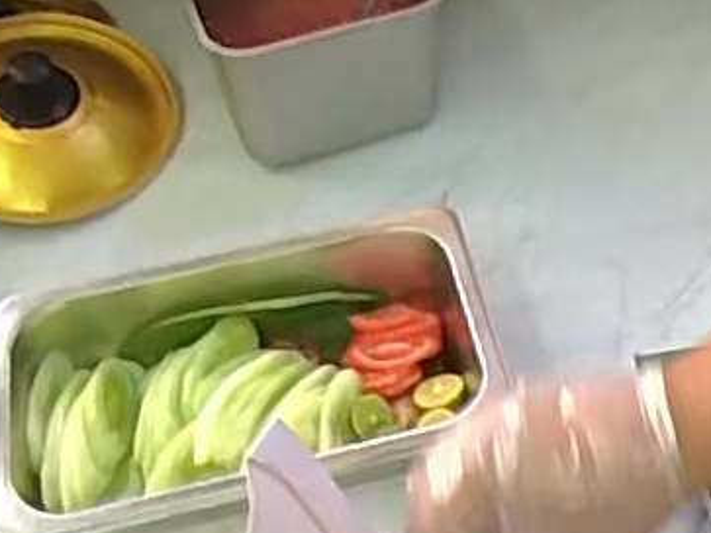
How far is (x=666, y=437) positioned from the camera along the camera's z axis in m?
0.43

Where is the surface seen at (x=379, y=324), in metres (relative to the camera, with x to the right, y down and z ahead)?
(0.014, 0.033, 0.707)

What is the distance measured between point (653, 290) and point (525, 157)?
0.459ft

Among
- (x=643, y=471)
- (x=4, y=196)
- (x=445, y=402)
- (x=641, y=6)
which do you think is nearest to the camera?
(x=643, y=471)

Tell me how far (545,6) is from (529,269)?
0.780ft

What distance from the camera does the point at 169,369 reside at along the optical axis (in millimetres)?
681

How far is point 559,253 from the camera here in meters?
0.76

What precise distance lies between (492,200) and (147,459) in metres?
0.28

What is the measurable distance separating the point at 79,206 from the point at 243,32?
0.17m

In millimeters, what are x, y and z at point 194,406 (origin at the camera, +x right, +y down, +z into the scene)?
(-83, 74, 660)

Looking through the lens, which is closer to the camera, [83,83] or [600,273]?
[600,273]

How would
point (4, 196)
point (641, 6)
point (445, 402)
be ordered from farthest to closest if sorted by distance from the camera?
point (641, 6)
point (4, 196)
point (445, 402)

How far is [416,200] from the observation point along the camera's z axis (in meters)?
0.80

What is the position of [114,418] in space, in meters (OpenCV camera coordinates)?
(-0.127, 0.082, 0.677)

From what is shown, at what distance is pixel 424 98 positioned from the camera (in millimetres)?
824

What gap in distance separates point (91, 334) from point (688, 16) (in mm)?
503

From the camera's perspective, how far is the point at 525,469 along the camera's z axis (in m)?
0.45

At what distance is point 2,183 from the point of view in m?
0.82

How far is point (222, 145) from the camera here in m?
0.83

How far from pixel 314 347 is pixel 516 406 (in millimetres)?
260

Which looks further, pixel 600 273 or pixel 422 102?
pixel 422 102

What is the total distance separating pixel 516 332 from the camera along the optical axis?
2.350ft

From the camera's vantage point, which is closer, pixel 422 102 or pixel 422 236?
pixel 422 236
